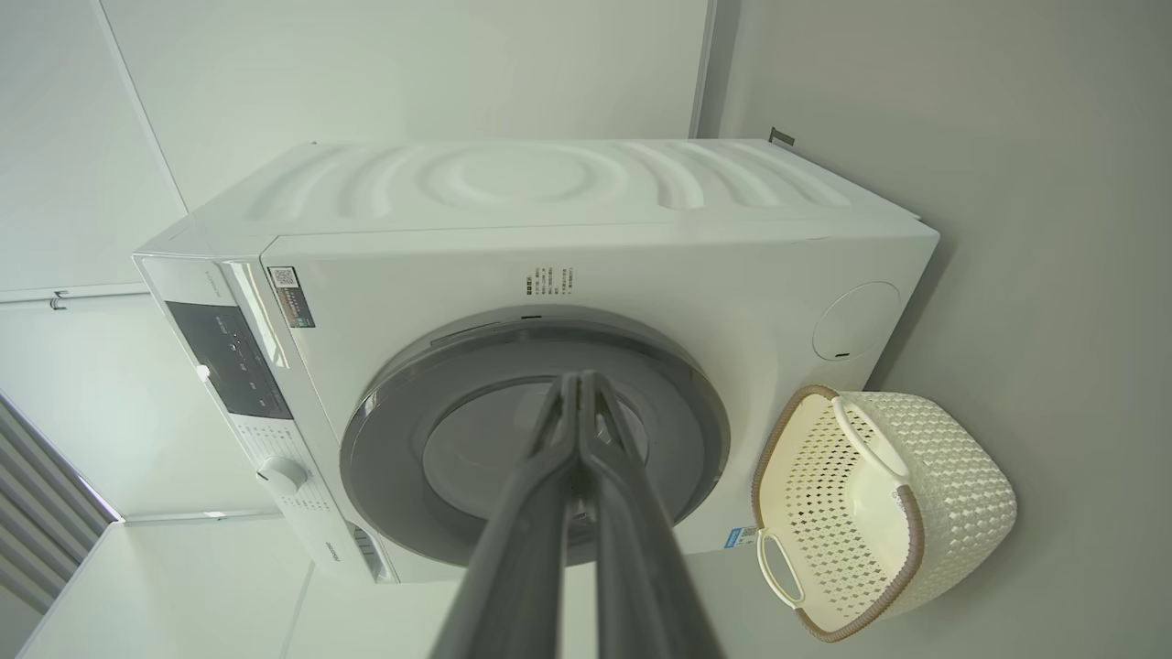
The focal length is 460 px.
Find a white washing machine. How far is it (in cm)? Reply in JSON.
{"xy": [396, 280], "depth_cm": 41.2}
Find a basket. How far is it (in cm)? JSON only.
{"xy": [856, 500], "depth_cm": 64.7}
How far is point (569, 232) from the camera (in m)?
0.430
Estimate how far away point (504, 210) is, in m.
0.460
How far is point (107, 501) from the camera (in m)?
1.325
